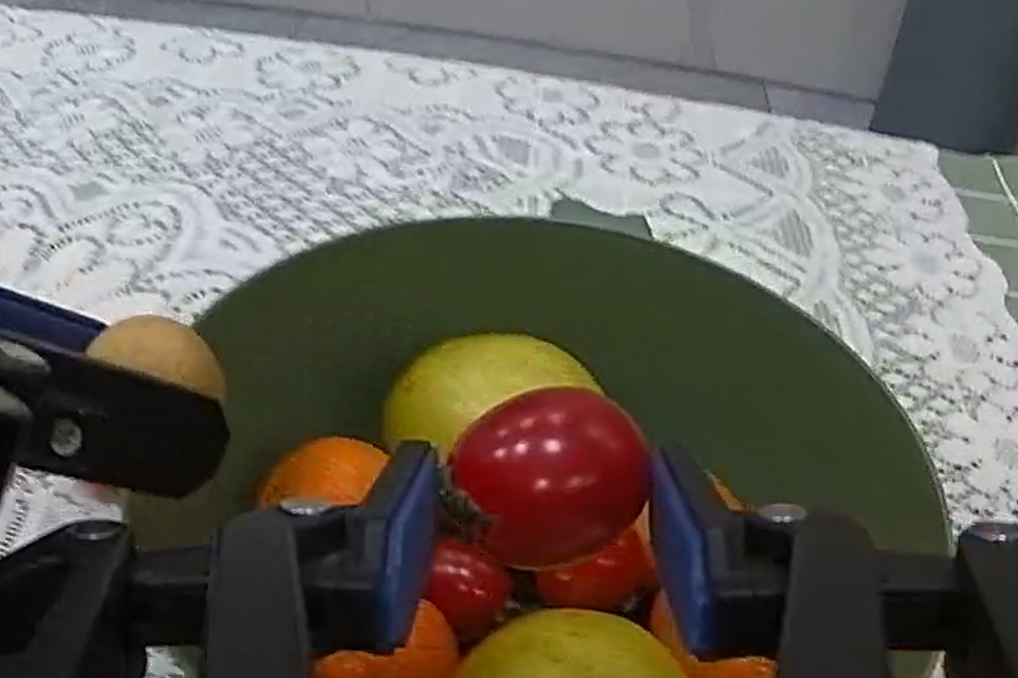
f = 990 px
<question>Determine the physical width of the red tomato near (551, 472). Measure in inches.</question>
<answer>The red tomato near (551, 472): about 1.1 in.</answer>
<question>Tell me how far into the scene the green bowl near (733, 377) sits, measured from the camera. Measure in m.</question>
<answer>It's roughly 0.290 m from the lens.</answer>
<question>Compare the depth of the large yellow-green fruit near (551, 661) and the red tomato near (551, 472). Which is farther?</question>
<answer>The large yellow-green fruit.</answer>
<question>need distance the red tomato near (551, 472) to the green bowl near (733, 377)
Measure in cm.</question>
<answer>Best guess: 16.0 cm.</answer>
